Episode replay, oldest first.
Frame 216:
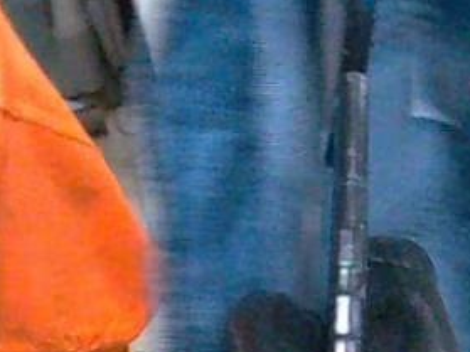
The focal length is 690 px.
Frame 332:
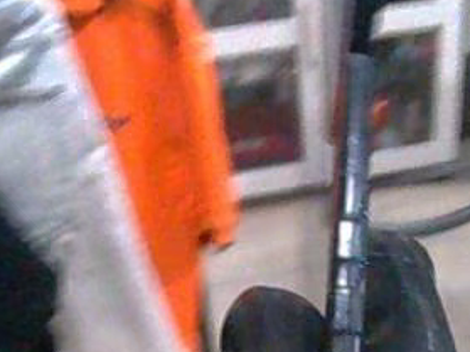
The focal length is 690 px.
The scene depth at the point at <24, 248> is 23 in.
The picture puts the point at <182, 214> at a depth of 30 in.
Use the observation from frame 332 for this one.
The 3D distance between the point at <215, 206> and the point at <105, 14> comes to 8 in.
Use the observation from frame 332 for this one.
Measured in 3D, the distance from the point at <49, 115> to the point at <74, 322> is 9 in.
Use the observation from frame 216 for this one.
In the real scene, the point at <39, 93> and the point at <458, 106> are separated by 19 in, point to point.
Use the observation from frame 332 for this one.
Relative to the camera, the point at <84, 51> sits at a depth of 27 in.
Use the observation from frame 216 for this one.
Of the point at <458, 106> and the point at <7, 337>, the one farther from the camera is the point at <7, 337>.
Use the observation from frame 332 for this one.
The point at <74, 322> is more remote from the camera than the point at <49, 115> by 4 in.
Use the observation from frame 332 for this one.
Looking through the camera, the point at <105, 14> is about 27 in away.
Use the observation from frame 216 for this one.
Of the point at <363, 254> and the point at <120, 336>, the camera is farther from the point at <120, 336>.
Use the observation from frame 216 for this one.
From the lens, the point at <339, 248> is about 3 in away.
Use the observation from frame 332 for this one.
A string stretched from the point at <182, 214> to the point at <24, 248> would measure 8 in.
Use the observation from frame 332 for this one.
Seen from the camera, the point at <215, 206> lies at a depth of 28 in.
